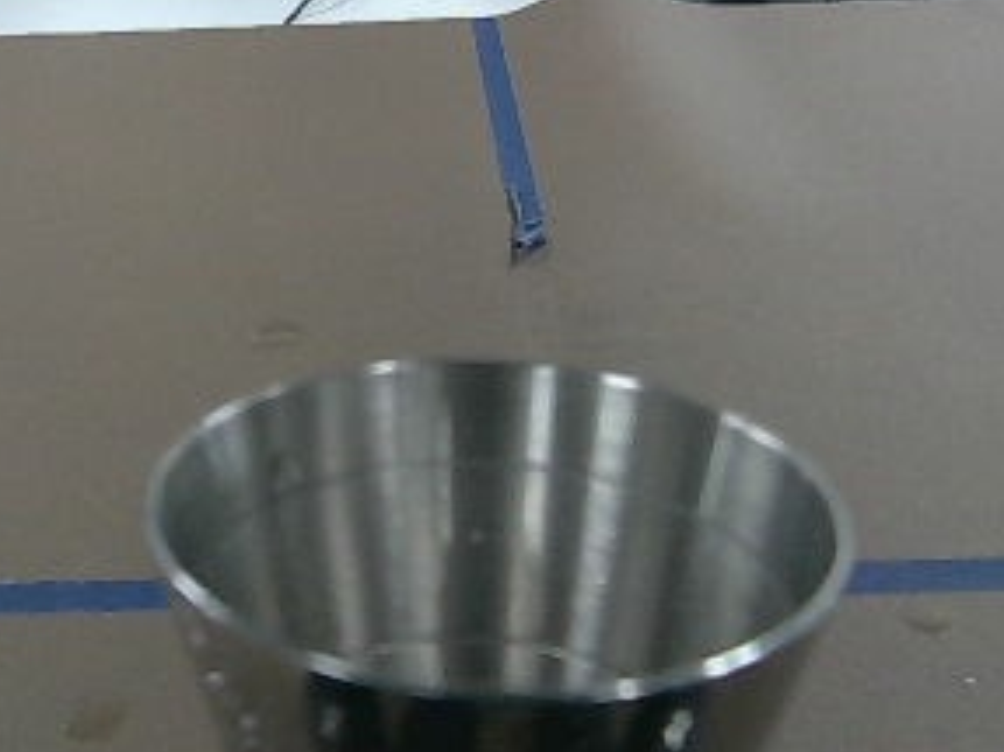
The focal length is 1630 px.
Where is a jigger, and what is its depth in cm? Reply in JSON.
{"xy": [502, 603], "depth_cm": 19.8}
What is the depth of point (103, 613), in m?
0.306
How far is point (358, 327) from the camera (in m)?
0.414
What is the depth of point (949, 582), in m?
0.302
